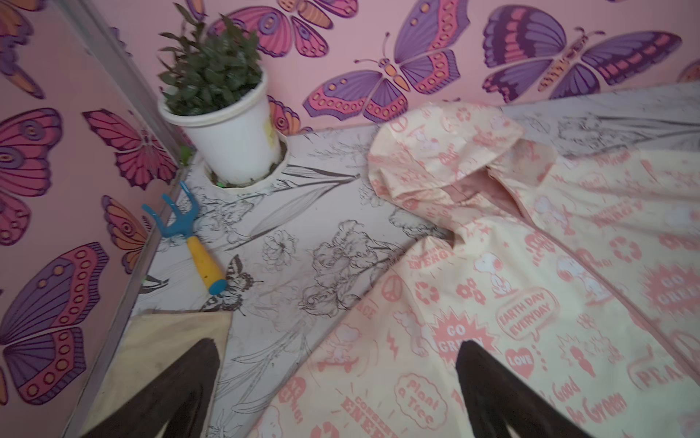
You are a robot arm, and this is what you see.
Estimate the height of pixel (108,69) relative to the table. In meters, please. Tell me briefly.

Its height is 0.162 meters.

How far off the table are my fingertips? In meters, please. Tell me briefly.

The tips are 0.212 meters up.

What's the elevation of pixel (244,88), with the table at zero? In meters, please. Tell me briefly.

It's 0.147 meters up.

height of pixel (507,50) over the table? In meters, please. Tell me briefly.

Its height is 0.091 meters.

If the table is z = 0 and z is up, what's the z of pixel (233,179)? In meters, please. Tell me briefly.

It's 0.020 meters up.

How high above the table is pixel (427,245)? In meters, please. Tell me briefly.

It's 0.022 meters up.

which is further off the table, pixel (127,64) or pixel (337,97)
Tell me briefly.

It's pixel (127,64).

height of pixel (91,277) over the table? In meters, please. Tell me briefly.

Its height is 0.016 meters.

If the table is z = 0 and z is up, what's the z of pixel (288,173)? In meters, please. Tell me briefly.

It's 0.000 meters up.

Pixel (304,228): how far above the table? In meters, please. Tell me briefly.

It's 0.000 meters up.

